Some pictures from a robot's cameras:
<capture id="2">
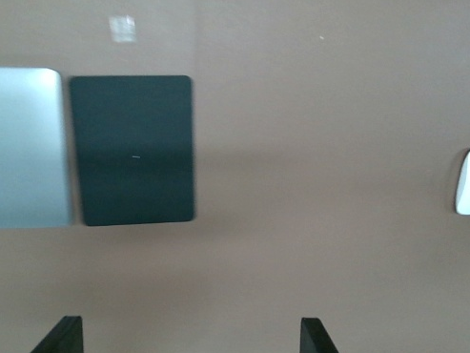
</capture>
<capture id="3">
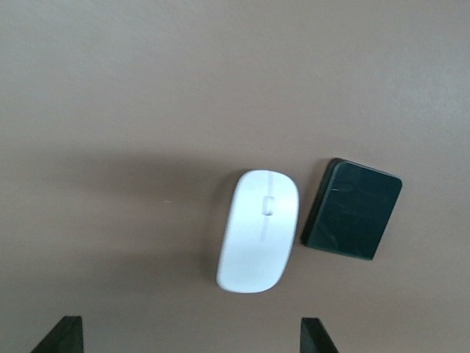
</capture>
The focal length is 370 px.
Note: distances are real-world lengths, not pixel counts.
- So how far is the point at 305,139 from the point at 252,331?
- 19.3 centimeters.
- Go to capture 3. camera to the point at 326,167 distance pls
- 33.8 centimeters.
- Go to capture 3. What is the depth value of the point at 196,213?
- 31.6 centimeters.
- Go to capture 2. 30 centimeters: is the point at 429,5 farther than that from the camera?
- Yes.
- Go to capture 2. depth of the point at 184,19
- 47.5 centimeters.
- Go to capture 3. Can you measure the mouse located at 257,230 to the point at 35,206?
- 17.9 centimeters.
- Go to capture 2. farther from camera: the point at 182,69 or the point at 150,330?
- The point at 150,330.
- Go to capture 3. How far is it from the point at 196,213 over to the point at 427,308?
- 29.0 centimeters.
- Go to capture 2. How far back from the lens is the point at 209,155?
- 52.6 centimeters.
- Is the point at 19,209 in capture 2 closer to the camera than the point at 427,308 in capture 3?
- No.
